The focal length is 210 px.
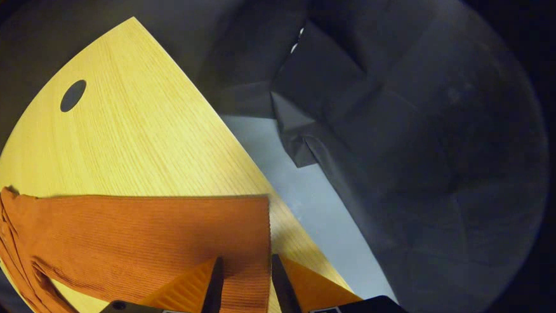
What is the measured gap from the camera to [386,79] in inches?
16.72

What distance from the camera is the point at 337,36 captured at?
0.452 m

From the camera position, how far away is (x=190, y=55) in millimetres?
425

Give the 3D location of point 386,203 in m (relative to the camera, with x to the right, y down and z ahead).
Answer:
(0.357, 0.160, 0.575)

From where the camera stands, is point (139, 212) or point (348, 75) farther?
point (348, 75)

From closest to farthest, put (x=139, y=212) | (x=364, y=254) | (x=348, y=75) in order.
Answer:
(x=139, y=212), (x=348, y=75), (x=364, y=254)

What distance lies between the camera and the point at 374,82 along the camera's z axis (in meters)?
0.466

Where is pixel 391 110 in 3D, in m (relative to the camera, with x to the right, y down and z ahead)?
(0.307, -0.142, 0.475)

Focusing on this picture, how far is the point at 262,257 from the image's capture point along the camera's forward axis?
12.2cm

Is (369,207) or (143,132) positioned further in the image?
(369,207)

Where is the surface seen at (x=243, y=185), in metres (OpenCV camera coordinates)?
(-0.024, 0.023, 0.141)

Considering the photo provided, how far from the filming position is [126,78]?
0.159 meters

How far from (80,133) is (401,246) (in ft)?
2.665

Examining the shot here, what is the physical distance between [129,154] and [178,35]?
0.365 meters

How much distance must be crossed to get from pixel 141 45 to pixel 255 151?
0.842 m

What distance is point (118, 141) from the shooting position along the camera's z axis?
142 mm

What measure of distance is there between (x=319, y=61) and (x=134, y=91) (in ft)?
1.914

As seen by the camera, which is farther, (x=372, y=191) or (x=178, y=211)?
(x=372, y=191)

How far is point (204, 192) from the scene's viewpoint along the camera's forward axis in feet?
0.455

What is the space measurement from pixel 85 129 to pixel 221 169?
0.550 ft

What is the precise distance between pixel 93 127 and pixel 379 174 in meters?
0.689

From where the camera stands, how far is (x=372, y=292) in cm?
70.5

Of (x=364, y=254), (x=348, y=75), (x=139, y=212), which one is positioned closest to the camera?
(x=139, y=212)
